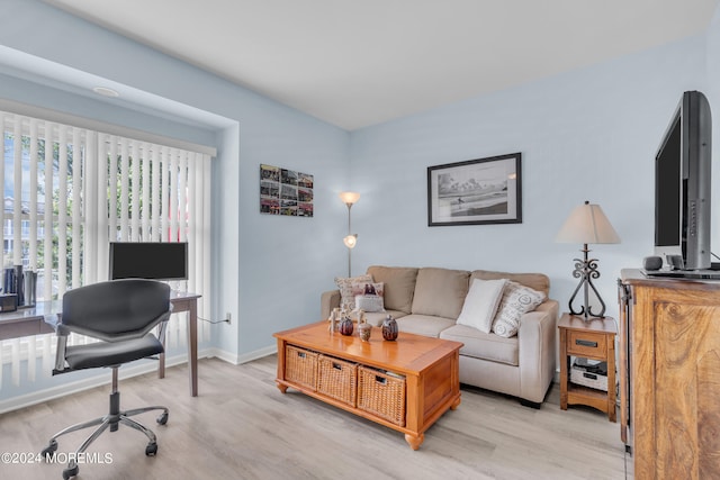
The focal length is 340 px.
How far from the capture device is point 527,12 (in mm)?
2166

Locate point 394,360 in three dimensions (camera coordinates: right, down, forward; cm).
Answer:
(20, 72, 204)

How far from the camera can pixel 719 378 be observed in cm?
98

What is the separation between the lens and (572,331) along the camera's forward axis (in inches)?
89.6

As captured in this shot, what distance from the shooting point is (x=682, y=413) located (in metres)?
1.02

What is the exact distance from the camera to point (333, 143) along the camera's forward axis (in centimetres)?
426

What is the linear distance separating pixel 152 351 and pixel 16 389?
1.30 m

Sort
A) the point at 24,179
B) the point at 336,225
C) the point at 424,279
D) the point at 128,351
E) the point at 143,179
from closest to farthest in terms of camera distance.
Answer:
the point at 128,351, the point at 24,179, the point at 143,179, the point at 424,279, the point at 336,225

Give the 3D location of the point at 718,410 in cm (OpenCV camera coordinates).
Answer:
(103, 49, 98)

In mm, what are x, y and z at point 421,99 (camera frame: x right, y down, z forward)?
(628, -1441, 3490)

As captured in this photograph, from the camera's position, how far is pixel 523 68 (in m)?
2.85

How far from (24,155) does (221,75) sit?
60.9 inches

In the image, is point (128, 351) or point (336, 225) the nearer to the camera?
point (128, 351)

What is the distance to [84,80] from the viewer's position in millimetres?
2395

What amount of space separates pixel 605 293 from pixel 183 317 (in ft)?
12.1

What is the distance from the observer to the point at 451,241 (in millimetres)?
3578

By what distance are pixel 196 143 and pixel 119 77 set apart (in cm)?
93

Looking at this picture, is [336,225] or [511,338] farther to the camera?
[336,225]

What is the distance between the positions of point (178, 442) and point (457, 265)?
2.74m

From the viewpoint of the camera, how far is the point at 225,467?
175 cm

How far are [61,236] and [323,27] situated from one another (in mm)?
2406

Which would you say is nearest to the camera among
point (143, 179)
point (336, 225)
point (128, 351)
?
point (128, 351)

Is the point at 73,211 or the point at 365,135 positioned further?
the point at 365,135
